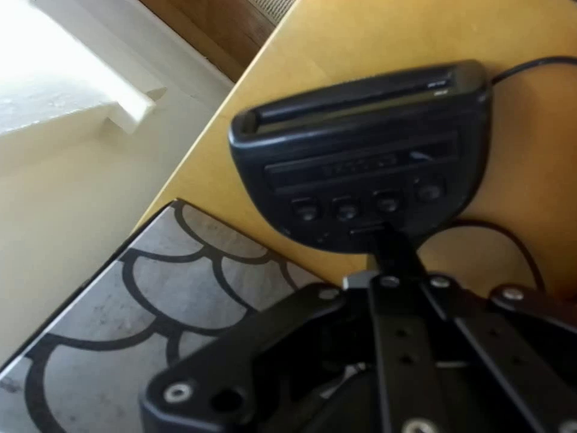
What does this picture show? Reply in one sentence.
A black electronic device with a row of round buttons sits on a yellowish-tan surface, with a black gripper in front of it and a grey item with a dark scalloped pattern to the left.

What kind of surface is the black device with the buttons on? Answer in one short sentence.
It is on a smooth, yellowish-tan surface.

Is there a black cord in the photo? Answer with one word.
Yes

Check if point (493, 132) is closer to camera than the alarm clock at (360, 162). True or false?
False

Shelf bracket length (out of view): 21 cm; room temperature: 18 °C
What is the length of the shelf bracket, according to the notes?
21 cm

